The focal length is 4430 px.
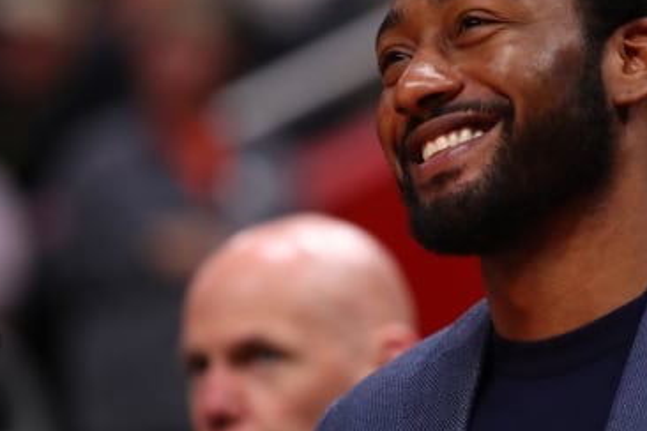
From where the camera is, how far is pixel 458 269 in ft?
40.0

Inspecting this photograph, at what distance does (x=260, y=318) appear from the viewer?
7461 mm

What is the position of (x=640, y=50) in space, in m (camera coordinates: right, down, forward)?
(0.35, -0.18, 4.94)

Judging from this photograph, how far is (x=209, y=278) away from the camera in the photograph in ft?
25.1

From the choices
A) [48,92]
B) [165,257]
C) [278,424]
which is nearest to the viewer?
[278,424]

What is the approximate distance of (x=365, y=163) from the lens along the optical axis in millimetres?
13259

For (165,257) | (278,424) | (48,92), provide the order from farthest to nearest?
(48,92) → (165,257) → (278,424)

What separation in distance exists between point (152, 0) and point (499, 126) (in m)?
9.53

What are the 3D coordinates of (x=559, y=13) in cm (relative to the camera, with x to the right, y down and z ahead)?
(26, -22, 484)

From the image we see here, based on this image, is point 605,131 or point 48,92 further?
point 48,92

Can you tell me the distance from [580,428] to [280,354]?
270cm

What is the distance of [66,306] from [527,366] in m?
8.11

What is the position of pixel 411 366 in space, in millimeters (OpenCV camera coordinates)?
(104, 180, 5292)

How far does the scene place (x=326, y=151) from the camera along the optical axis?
13746 mm

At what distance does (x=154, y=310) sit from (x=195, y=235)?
0.77 ft

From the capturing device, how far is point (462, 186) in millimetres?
4787

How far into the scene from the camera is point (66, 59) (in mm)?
14898

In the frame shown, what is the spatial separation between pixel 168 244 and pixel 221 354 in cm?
483

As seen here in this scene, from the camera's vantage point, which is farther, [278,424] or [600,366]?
[278,424]

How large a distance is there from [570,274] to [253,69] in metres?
9.48

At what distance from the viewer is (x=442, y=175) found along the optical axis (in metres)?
4.83

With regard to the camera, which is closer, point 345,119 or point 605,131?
point 605,131

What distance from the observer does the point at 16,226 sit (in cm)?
1338
